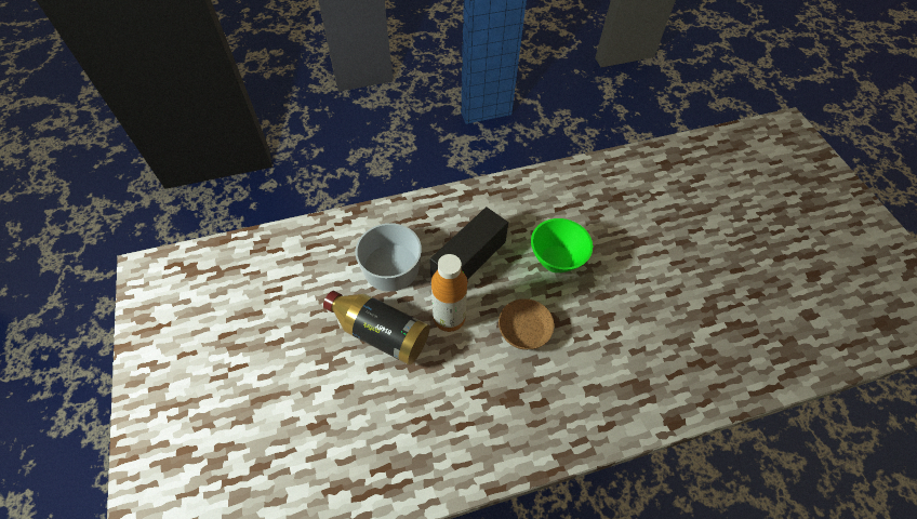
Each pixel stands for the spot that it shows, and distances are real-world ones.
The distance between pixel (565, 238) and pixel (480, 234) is 144 millimetres.
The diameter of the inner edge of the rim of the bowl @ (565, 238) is 88 millimetres.
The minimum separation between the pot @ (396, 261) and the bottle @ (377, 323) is 27 millimetres.
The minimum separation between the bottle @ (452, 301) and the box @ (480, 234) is 14 millimetres.
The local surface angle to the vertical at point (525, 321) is 90°.
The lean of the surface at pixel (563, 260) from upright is 89°.
